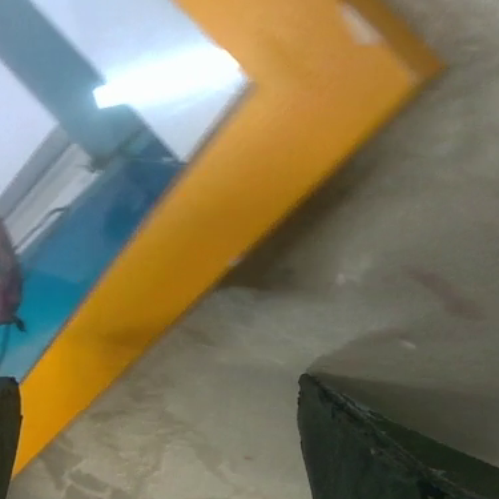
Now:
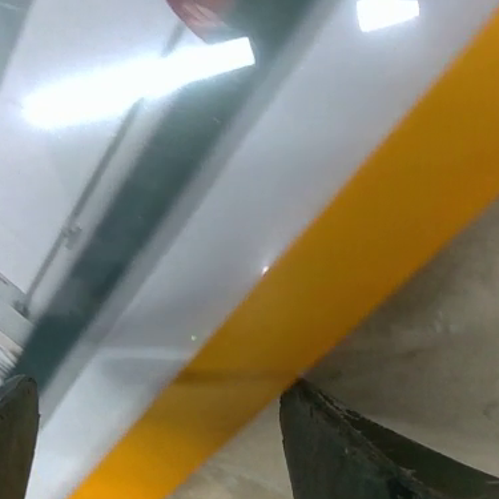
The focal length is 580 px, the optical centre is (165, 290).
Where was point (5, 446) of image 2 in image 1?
on the gripper
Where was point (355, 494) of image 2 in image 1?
on the gripper
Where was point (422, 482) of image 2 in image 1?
on the gripper
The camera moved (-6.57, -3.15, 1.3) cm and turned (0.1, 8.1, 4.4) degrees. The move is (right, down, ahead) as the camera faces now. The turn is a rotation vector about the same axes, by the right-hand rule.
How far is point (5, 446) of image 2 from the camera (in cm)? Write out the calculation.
Match in image 1: it moves with the camera, so can't triangulate
Estimated depth ~ 11.8 cm
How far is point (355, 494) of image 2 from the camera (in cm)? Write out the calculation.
Match in image 1: it moves with the camera, so can't triangulate
Estimated depth ~ 9.1 cm
